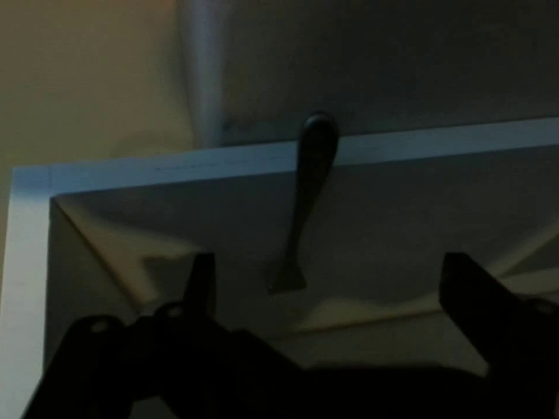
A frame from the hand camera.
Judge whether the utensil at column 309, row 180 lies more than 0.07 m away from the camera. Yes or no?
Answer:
yes
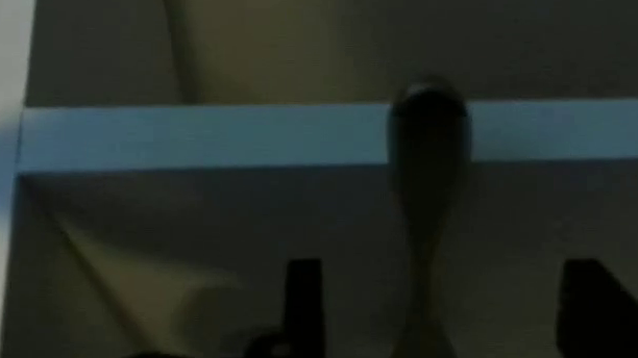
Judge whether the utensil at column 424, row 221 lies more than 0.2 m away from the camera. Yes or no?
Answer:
no
